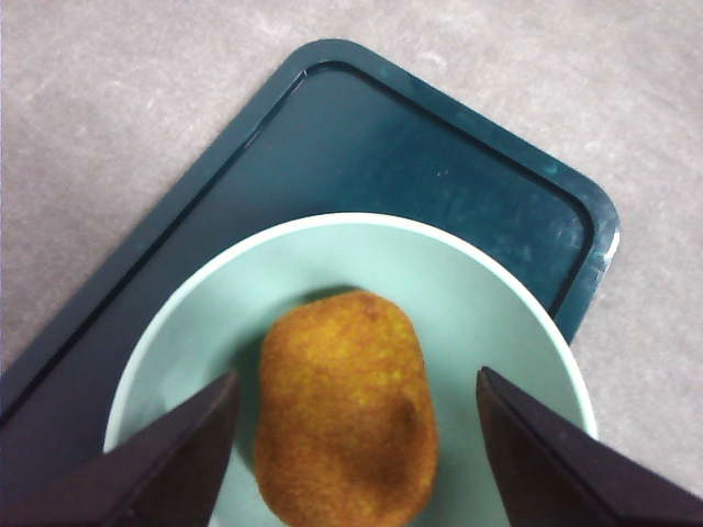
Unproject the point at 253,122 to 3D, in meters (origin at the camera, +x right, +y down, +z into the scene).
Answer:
(-0.046, -0.061, 0.215)

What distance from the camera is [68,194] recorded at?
7.92 inches

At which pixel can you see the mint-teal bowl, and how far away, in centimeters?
[482,298], 14.9 centimeters

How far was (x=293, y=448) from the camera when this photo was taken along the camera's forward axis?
13.4 cm

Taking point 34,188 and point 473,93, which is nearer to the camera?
point 34,188

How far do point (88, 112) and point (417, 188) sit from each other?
14.5cm

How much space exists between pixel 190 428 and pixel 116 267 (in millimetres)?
115

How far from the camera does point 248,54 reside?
23.2 centimetres

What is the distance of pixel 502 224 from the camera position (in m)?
0.211

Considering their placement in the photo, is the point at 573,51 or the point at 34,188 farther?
the point at 573,51

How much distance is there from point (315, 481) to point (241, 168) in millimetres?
130

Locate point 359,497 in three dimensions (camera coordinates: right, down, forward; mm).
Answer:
(0, 62, 132)

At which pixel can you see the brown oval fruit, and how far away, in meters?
(346, 413), 0.134 meters

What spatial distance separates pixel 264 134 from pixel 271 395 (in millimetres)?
120

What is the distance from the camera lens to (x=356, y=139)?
8.60 inches

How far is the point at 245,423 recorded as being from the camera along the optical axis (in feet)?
0.557

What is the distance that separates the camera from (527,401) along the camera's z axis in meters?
0.101

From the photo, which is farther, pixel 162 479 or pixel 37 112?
pixel 37 112

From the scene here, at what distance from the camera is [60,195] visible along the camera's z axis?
201 millimetres
